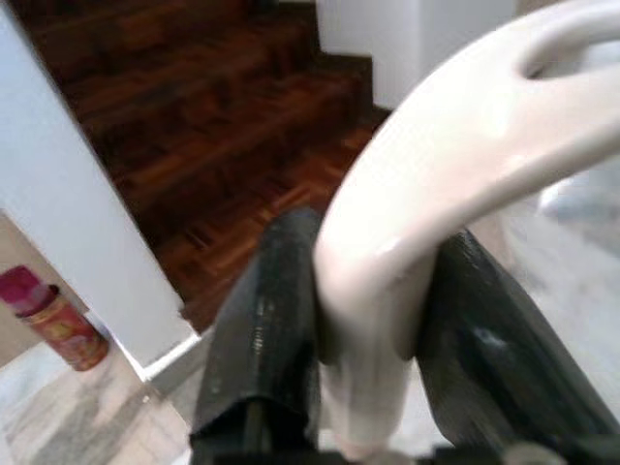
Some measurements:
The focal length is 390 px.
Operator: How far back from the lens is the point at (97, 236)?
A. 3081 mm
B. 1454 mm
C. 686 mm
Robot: C.
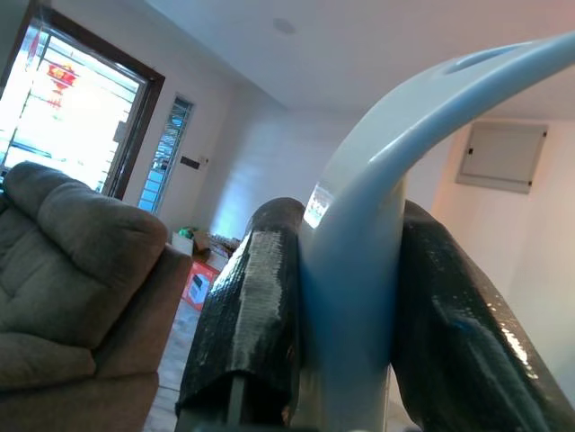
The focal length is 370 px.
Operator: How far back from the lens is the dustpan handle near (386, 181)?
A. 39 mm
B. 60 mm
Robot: B.
